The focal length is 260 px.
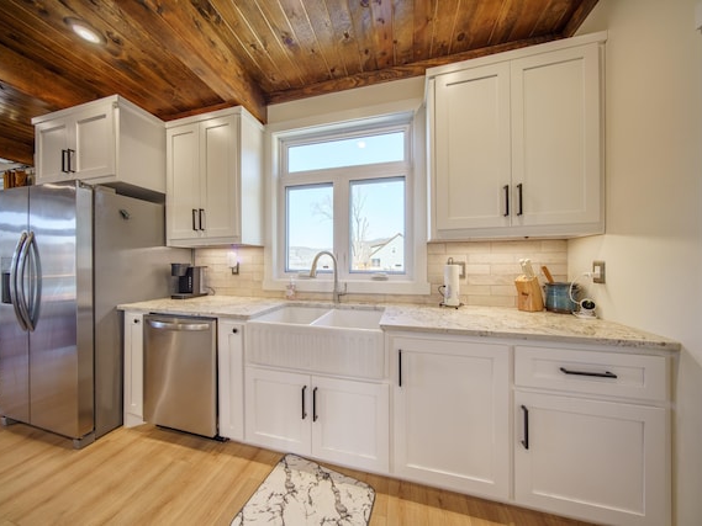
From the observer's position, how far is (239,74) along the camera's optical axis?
2.03m

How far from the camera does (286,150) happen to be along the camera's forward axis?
245 cm

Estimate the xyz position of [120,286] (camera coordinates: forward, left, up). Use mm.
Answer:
(1956, 1729, -176)

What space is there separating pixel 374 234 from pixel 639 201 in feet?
4.99

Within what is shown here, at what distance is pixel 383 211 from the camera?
222 centimetres

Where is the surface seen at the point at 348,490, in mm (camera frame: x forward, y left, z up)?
(1391, 15, -1207)

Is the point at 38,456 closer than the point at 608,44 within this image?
No

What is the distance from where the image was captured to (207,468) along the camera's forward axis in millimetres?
1553

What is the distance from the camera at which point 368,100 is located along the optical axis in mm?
2134

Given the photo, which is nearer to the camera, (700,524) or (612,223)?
(700,524)

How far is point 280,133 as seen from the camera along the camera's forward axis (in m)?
2.35

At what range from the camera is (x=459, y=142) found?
64.2 inches

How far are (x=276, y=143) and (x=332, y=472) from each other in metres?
2.54

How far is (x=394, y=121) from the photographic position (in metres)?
2.17

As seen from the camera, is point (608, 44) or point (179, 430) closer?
point (608, 44)

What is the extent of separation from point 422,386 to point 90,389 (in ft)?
7.23

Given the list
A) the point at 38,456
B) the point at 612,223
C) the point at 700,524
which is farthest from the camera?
the point at 38,456

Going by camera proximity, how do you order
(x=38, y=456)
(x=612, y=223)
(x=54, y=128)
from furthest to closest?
1. (x=54, y=128)
2. (x=38, y=456)
3. (x=612, y=223)

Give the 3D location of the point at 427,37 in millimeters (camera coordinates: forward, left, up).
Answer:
(1777, -513, 1520)

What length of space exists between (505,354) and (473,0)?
6.40ft

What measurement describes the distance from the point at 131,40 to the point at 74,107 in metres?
0.84

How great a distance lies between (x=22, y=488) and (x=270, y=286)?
1.75 m

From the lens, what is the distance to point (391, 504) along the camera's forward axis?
4.36ft
